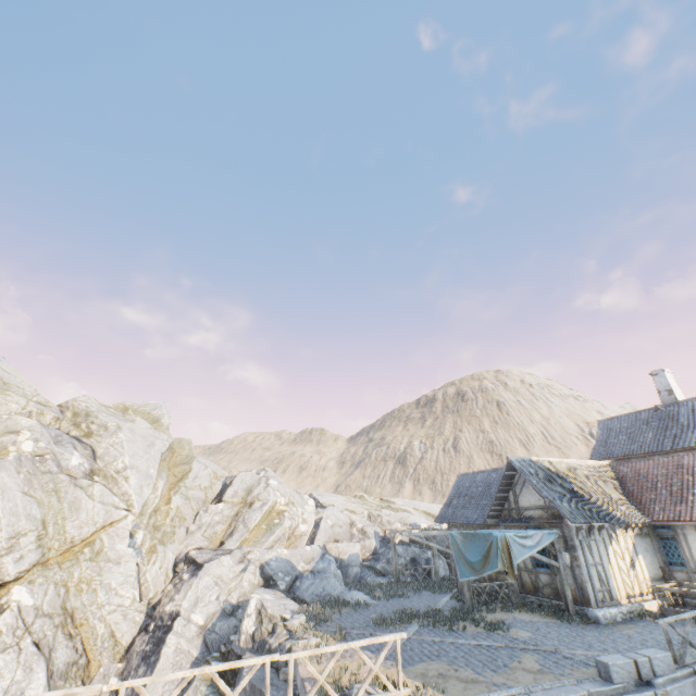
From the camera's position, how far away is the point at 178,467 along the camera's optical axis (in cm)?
2603

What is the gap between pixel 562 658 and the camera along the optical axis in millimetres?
10188

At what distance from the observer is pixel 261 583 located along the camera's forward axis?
18.7 m

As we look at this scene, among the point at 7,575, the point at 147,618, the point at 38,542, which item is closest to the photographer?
the point at 7,575

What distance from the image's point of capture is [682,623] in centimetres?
1299

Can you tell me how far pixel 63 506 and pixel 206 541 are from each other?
25.4ft

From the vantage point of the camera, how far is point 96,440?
21844 mm

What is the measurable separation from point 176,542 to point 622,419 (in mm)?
30629

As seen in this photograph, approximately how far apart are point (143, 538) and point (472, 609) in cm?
1726

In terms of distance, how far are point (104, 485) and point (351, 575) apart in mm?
15753

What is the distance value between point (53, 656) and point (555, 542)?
833 inches

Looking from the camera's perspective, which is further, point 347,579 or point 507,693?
point 347,579

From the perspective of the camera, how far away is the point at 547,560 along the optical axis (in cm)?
1445

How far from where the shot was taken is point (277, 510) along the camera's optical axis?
24.7 m

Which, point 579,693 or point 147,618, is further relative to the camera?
point 147,618

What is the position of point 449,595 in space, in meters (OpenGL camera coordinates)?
(5.34, -12.99, -18.27)

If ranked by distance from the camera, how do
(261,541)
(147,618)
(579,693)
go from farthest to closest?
(261,541)
(147,618)
(579,693)

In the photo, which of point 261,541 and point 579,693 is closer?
point 579,693

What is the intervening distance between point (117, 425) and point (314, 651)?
842 inches

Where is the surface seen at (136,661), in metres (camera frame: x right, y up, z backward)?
(-9.16, -13.59, -15.07)

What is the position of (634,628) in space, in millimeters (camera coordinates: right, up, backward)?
(10402, -10165, -12633)

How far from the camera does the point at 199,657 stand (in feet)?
50.0

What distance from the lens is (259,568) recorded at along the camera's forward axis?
19.4m
